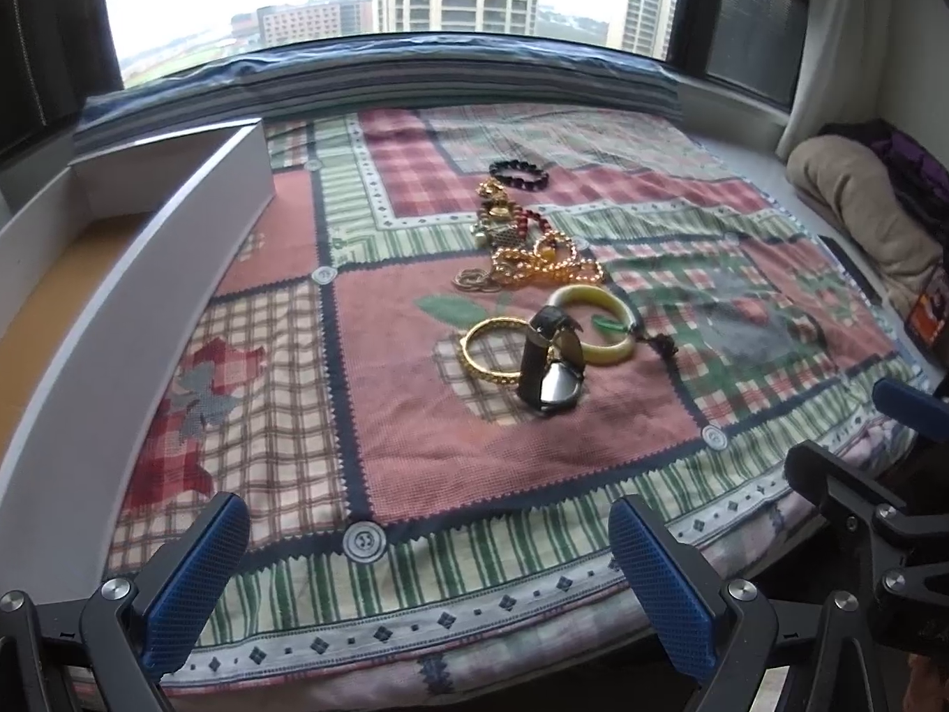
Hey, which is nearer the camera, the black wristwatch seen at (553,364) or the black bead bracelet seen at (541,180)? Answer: The black wristwatch
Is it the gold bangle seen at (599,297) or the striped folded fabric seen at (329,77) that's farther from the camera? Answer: The striped folded fabric
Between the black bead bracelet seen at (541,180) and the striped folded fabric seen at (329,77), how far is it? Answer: 412 mm
